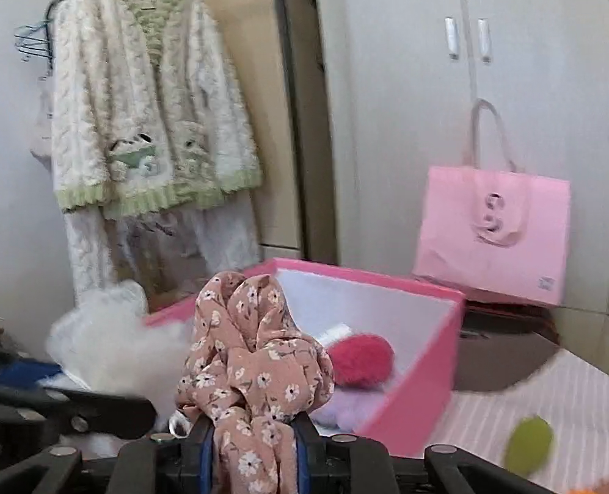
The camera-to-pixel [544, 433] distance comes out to 0.29 metres.
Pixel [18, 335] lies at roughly 1.35 metres from the camera.
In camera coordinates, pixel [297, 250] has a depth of 1.35 metres.
